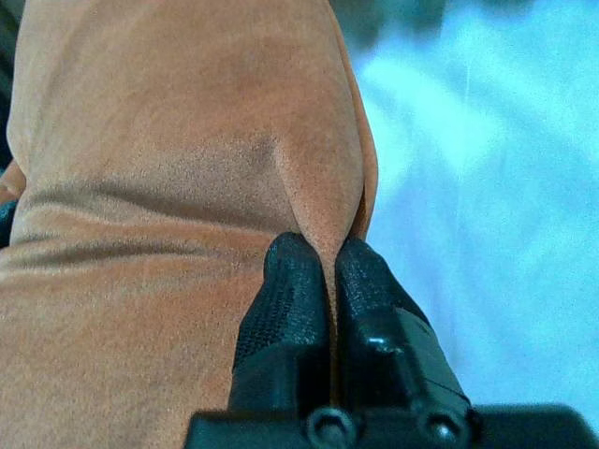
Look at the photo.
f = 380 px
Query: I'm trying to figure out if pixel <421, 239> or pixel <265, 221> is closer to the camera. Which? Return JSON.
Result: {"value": "pixel <265, 221>"}
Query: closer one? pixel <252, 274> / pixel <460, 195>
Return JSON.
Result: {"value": "pixel <252, 274>"}
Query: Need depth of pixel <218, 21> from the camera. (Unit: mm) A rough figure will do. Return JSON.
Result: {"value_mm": 129}
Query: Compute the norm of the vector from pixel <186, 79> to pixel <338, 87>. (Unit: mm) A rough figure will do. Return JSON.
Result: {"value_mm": 51}
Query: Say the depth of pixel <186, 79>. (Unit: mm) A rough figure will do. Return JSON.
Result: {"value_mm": 123}
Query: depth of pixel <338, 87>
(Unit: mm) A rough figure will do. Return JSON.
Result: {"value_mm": 108}
